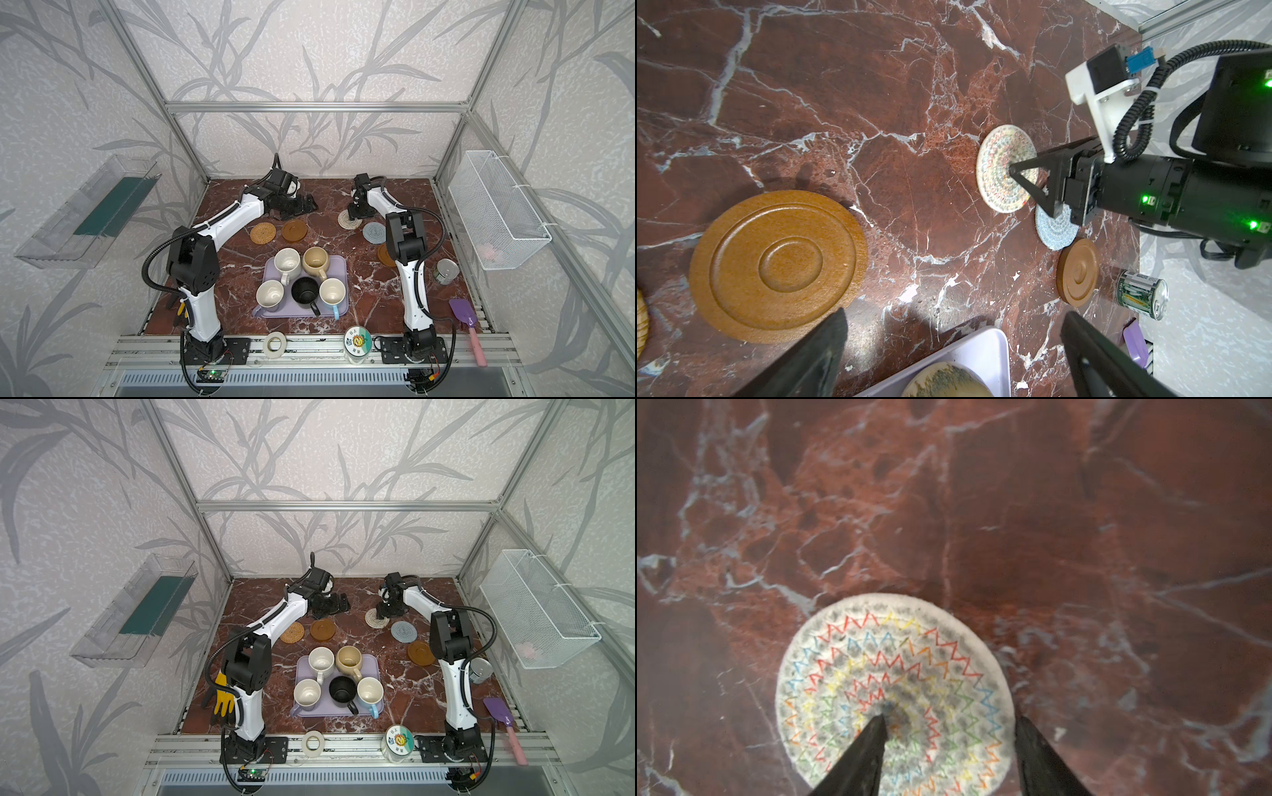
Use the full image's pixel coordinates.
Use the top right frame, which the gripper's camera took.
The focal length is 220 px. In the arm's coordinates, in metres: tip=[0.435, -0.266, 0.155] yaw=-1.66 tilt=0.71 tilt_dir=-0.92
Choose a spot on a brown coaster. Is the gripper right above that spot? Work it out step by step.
Brown coaster: at (777, 266)
Going straight down, the gripper lands at: (875, 253)
Error right in the image ≈ -0.074 m
Error up in the image ≈ 0.001 m
Image right, in the arm's axes = (cos(yaw), sin(yaw)) = (cos(-1.66), sin(-1.66)) = (-0.089, -0.996)
Image up, in the arm's axes = (-sin(yaw), cos(yaw)) = (0.996, -0.089)
Move = error right · image right + error up · image up = -0.074 · (-0.089, -0.996) + 0.001 · (0.996, -0.089) = (0.008, 0.074) m
New position = tip + move = (0.435, -0.266) + (0.008, 0.074) = (0.443, -0.192) m
Length of the move = √(0.008² + 0.074²) = 0.074 m
Lined up (within 0.02 m)? 0.074 ≥ 0.02, so no
